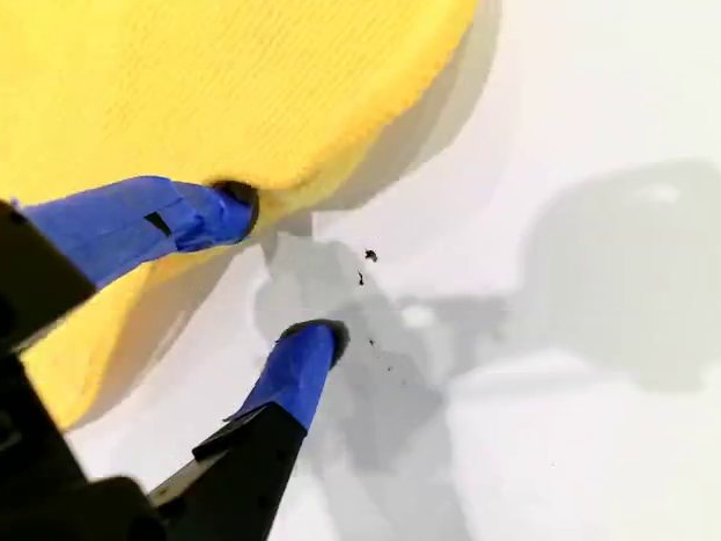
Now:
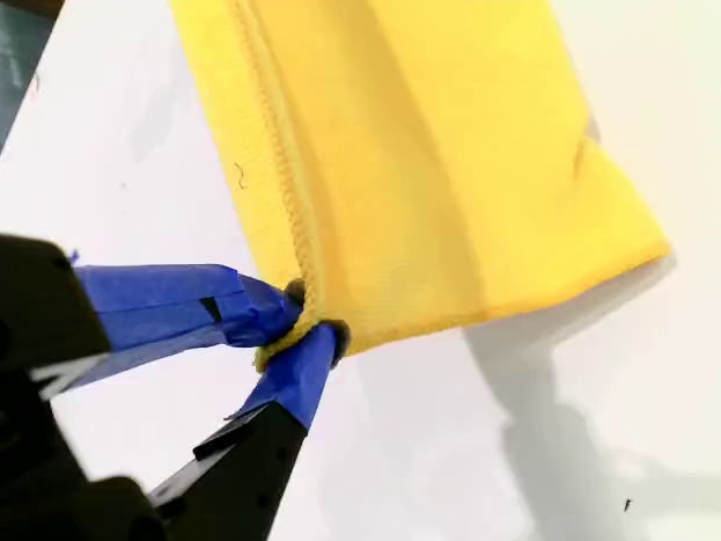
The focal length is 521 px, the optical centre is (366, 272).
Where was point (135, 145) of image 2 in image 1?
out of view
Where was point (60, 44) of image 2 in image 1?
out of view
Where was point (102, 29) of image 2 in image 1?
out of view
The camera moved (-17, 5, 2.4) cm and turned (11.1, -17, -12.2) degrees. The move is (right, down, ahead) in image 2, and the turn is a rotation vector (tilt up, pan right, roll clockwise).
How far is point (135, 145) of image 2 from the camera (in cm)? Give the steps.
In image 1: out of view, so can't triangulate
Depth by eye: about 60.9 cm
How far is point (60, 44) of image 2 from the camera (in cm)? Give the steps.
In image 1: out of view, so can't triangulate
Depth by eye: about 82.5 cm
